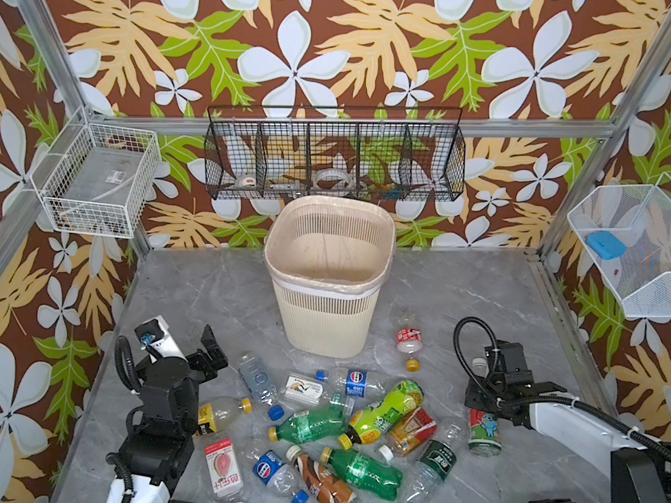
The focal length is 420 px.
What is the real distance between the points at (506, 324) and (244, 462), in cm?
71.7
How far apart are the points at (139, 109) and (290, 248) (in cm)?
45.0
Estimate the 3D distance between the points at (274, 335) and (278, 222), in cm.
31.0
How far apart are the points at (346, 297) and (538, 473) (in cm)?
53.0
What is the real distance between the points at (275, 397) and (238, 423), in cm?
10.0
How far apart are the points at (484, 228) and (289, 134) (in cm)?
63.1
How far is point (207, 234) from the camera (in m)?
1.23
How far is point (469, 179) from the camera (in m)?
1.07
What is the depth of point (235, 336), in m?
1.06
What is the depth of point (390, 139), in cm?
95.3
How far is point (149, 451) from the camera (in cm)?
55.4
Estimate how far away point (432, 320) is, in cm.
107.9
